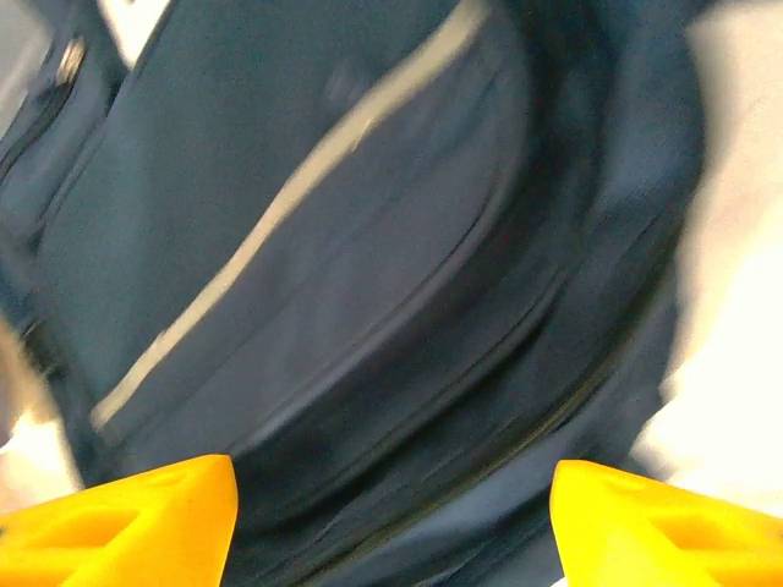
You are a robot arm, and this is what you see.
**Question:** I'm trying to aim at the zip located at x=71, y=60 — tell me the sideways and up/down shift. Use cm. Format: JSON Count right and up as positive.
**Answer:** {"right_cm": -15.6, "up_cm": 8.0}

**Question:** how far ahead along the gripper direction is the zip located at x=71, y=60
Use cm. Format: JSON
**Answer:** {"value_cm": 18.3}

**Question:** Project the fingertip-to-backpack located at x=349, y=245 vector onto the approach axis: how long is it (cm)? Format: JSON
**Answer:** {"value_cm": 7.7}

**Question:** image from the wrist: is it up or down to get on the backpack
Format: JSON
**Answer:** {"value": "up"}

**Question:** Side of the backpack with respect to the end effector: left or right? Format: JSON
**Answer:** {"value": "left"}

